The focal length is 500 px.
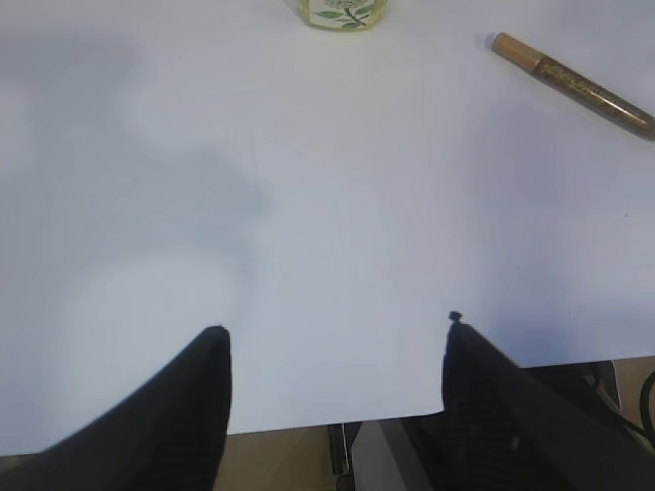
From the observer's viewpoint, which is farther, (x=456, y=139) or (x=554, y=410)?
(x=456, y=139)

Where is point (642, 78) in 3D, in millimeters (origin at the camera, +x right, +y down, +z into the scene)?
(219, -105, 354)

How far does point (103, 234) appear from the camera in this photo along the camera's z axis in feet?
1.10

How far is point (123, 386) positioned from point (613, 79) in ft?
1.29

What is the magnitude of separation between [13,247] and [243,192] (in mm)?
153

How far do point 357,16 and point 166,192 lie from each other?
0.17m

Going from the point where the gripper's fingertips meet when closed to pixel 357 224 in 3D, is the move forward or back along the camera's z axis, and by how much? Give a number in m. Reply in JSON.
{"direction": "forward", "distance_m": 0.222}

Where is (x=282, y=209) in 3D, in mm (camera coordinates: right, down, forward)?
(-31, -14, 341)

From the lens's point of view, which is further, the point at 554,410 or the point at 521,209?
the point at 521,209

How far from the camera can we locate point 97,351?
1.089 feet

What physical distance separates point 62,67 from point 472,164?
284mm

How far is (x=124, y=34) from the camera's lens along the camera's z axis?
34.2 cm

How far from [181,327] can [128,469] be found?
0.28 metres

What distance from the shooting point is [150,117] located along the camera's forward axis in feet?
1.12

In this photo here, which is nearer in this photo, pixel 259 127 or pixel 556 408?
pixel 556 408

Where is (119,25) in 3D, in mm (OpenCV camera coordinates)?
(-141, -137, 342)

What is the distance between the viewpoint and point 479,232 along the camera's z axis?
34.6 cm

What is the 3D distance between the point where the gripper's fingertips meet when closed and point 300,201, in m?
0.23

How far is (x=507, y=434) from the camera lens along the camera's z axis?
3.28 inches

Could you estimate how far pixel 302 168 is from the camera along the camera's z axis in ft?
1.12

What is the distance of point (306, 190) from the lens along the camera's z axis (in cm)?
34.2

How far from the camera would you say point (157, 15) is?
1.125 ft

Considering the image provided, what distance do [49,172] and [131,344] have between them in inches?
4.96

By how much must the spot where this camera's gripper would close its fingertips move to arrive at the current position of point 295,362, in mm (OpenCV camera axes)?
(-24, 58, 217)

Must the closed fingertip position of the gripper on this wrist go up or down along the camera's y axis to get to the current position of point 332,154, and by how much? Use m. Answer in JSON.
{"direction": "up", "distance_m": 0.082}
